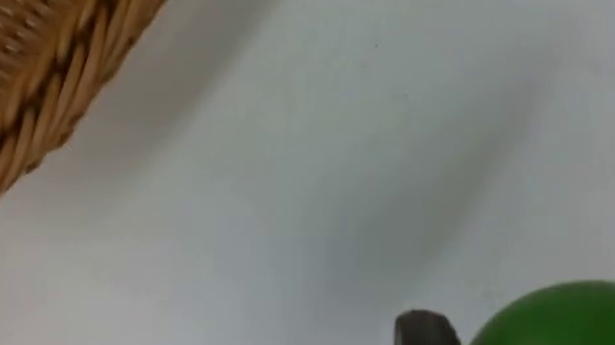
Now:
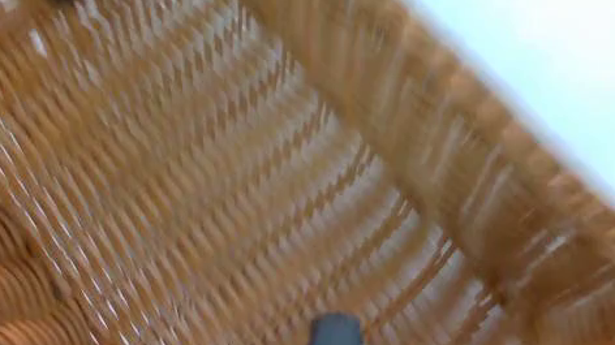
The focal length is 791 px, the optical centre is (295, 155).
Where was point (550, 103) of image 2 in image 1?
out of view
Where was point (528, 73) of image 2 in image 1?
out of view
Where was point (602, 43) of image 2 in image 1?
out of view
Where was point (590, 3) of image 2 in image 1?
out of view
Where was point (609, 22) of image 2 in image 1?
out of view
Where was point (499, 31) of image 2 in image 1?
out of view
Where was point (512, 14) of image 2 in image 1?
out of view
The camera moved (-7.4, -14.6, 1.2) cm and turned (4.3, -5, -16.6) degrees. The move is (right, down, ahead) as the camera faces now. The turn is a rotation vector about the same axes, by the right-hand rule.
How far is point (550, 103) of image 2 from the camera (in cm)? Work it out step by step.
Same point in image 1: out of view, so can't triangulate
Depth ≈ 43.8 cm
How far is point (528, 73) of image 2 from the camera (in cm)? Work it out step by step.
Same point in image 1: out of view, so can't triangulate
Depth ≈ 44.4 cm
